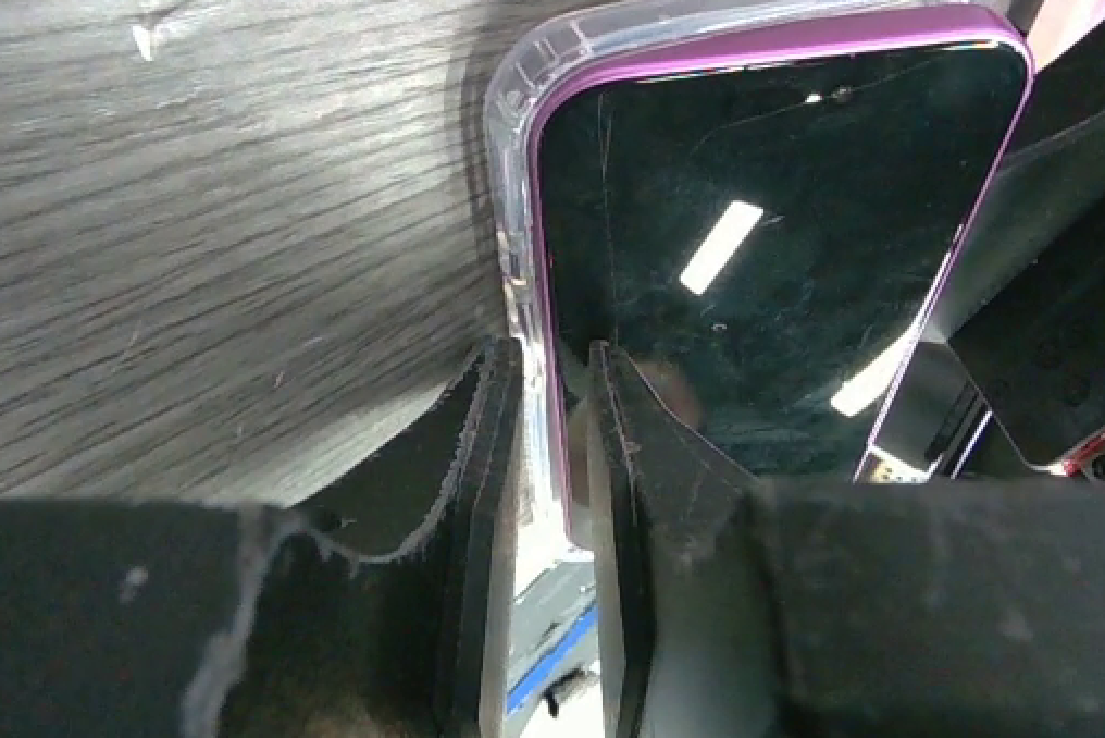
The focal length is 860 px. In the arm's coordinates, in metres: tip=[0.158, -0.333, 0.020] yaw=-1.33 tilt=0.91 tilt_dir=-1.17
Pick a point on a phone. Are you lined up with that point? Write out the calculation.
Phone: at (764, 273)
Spot straight below the gripper: (550, 359)
Gap right in the picture ~ 0.027 m
Gap up in the picture ~ 0.015 m
Picture right, in the arm's axes = (cos(yaw), sin(yaw)) = (cos(-1.33), sin(-1.33)) = (0.238, -0.971)
Picture up, in the arm's axes = (-sin(yaw), cos(yaw)) = (0.971, 0.238)
Move = gap right * picture right + gap up * picture up = 0.027 * (0.238, -0.971) + 0.015 * (0.971, 0.238) = (0.021, -0.023) m
New position = tip + move = (0.158, -0.333) + (0.021, -0.023) = (0.179, -0.356) m
Distance to move = sqrt(0.021**2 + (-0.023)**2) = 0.031 m
Lined up (within 0.02 m)? 0.031 >= 0.02, so no
